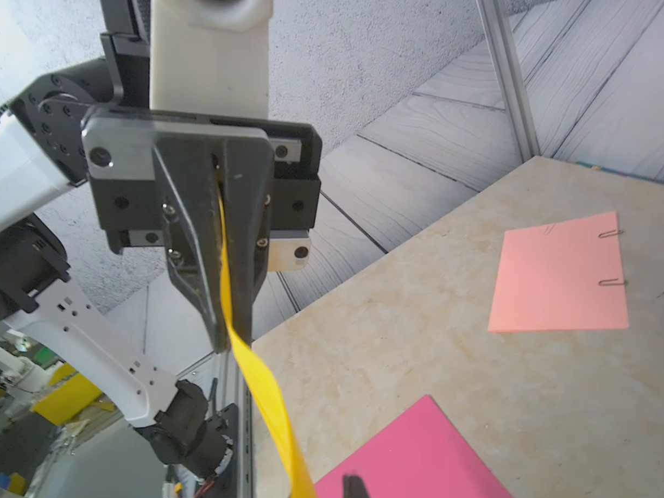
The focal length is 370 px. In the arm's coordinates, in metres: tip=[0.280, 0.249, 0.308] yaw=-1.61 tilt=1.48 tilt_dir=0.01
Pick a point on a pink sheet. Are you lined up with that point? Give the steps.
Pink sheet: pixel (435, 492)
Going straight down, the gripper lands: below the image
Gap right in the image ≈ -0.038 m
Gap up in the image ≈ 0.152 m
Image right, in the arm's axes = (cos(yaw), sin(yaw)) = (cos(-1.61), sin(-1.61)) = (-0.039, -0.999)
Image up, in the arm's axes = (-sin(yaw), cos(yaw)) = (0.999, -0.039)
Move = gap right * image right + gap up * image up = -0.038 * (-0.039, -0.999) + 0.152 * (0.999, -0.039) = (0.153, 0.032) m
Target = tip + move = (0.280, 0.249) + (0.153, 0.032) = (0.433, 0.281) m
Length of the move = sqrt(0.153^2 + 0.032^2) = 0.156 m
Lined up (within 0.02 m)? 0.156 >= 0.02, so no
